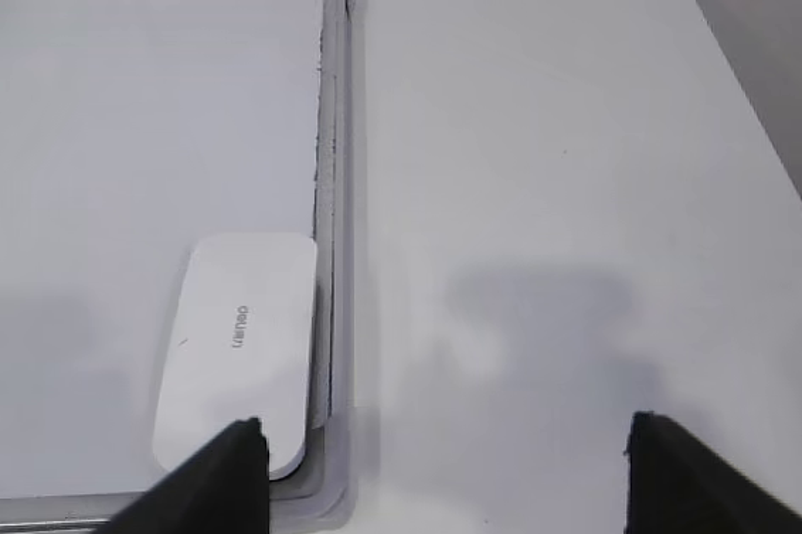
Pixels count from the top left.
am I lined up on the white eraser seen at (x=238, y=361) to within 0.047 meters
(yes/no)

no

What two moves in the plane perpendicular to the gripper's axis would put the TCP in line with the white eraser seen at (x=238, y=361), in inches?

left 3.4, down 2.7

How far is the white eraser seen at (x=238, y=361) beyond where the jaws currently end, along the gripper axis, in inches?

6.6

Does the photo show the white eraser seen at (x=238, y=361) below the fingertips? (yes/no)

no

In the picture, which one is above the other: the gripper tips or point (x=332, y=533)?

the gripper tips

